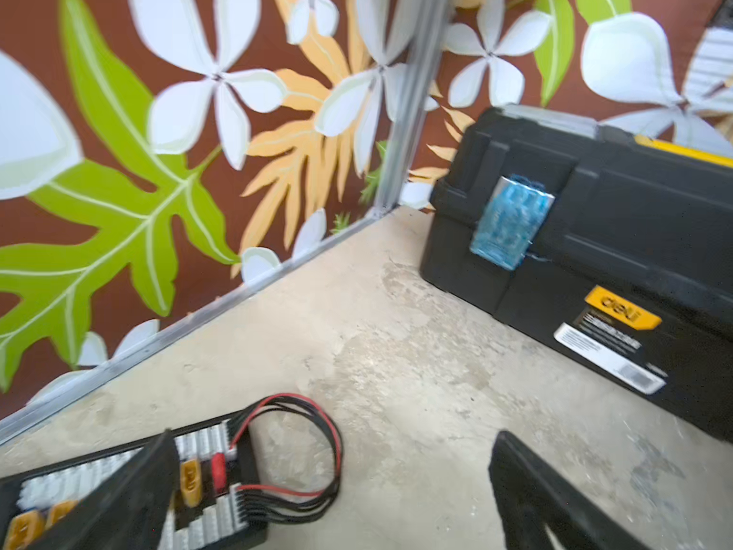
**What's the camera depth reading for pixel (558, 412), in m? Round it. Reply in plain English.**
The depth of pixel (558, 412) is 0.29 m.

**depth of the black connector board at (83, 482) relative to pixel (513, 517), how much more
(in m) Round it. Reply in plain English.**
Depth-wise, the black connector board at (83, 482) exceeds pixel (513, 517) by 0.08 m.

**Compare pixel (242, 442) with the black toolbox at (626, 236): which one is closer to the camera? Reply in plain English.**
Looking at pixel (242, 442) and the black toolbox at (626, 236), the camera sits closer to pixel (242, 442).

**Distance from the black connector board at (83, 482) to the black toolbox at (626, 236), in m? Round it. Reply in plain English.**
The straight-line distance between the black toolbox at (626, 236) and the black connector board at (83, 482) is 0.40 m.

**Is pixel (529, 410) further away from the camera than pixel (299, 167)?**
no

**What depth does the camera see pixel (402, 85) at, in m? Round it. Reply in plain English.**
Pixel (402, 85) lies at roughly 0.51 m from the camera.

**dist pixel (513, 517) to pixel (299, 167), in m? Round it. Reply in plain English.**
The vector from pixel (513, 517) to pixel (299, 167) has a length of 0.37 m.

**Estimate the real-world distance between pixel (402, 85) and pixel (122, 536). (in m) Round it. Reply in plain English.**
distance from pixel (402, 85) to pixel (122, 536) is roughly 0.57 m

